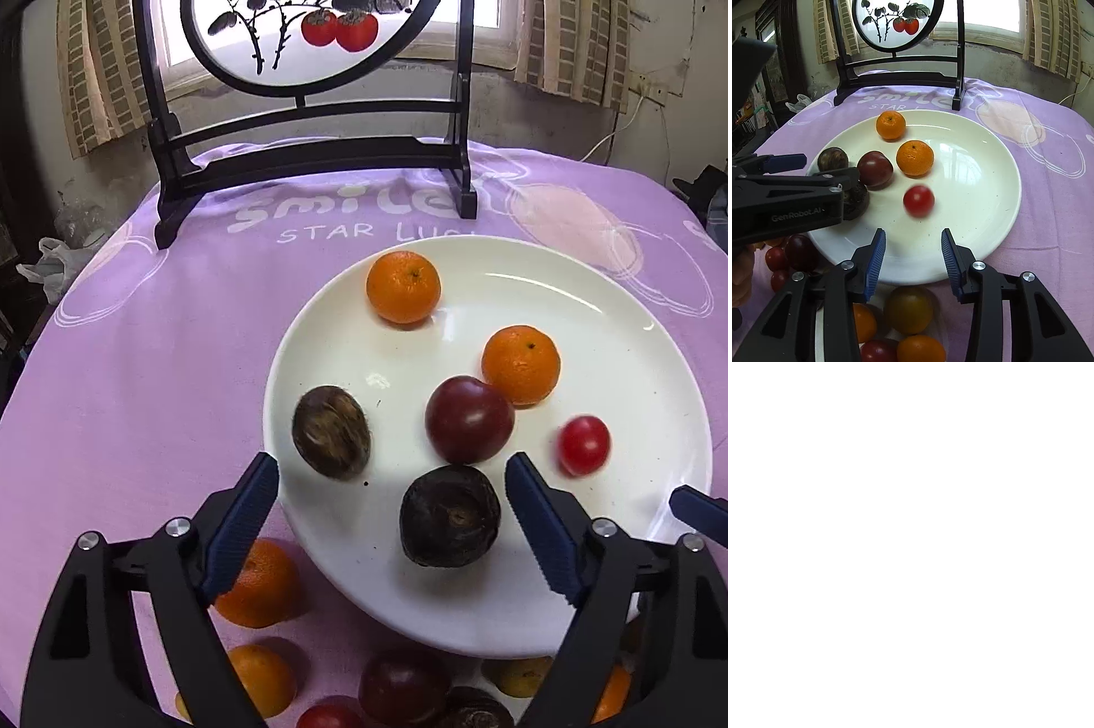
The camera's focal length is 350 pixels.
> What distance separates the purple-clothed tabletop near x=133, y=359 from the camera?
8.7in
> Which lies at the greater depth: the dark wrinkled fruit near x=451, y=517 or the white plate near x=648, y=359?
the white plate
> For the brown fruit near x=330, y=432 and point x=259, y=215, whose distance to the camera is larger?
point x=259, y=215
